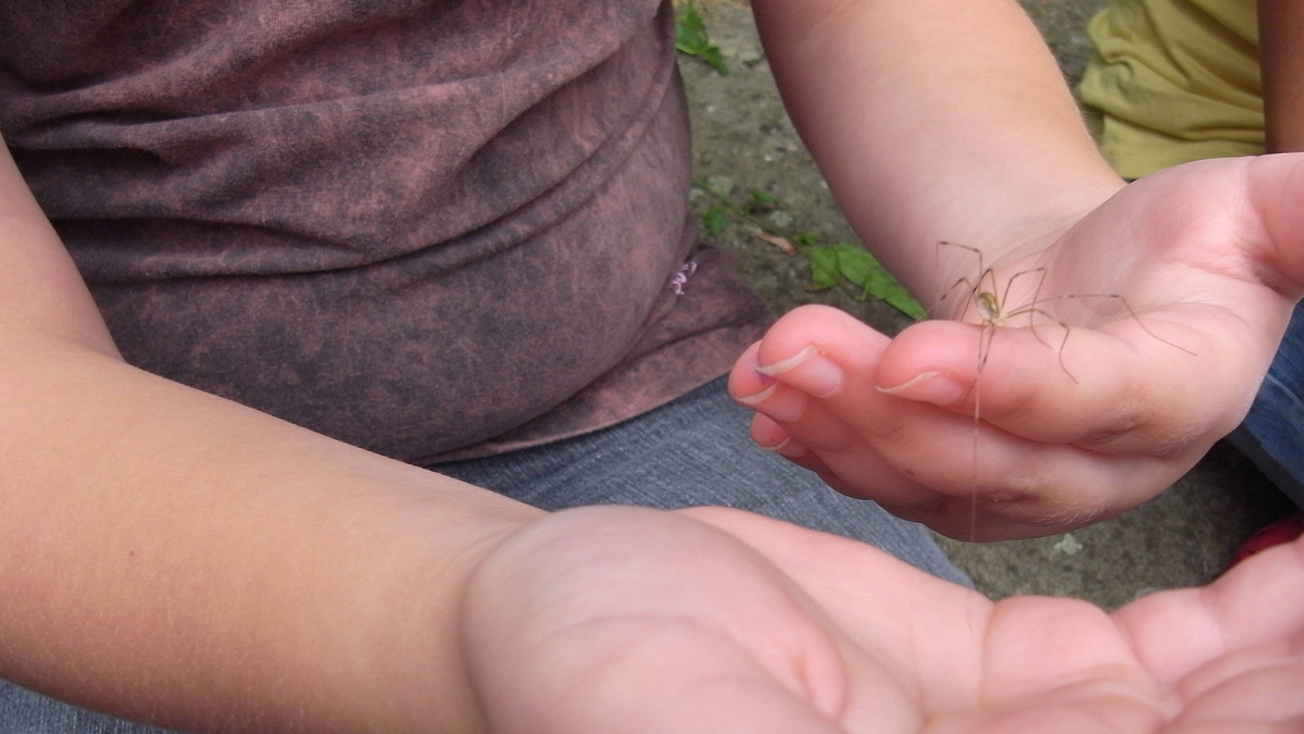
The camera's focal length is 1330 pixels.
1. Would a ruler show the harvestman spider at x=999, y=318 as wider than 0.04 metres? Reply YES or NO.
YES
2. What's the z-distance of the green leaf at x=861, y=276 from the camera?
It's about 0.467 metres away.
